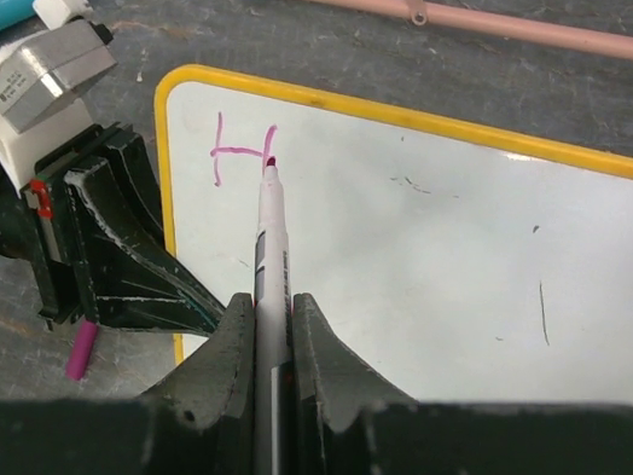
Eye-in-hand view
### How far into the scene is the point at x=222, y=384, counting from the camera? Answer in a sentence.
The depth is 8.2 cm.

### Please compute the straight-line distance between the point at x=278, y=345 and the point at x=222, y=384. Tell me briefly.
Estimated: 3.3 cm.

### Depth comparison between the point at x=273, y=216 and the point at x=233, y=328: which is farther? Answer in a sentence.
The point at x=273, y=216 is further away.

### The point at x=324, y=270 from the point at x=29, y=186, distance? Tell me briefly.
Around 14.0 cm.

